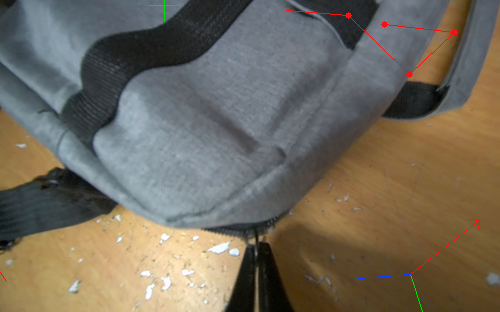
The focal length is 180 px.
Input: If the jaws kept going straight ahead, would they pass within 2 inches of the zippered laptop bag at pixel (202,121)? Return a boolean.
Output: false
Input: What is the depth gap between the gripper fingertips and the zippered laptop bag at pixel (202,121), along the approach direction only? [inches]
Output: 0.3 inches
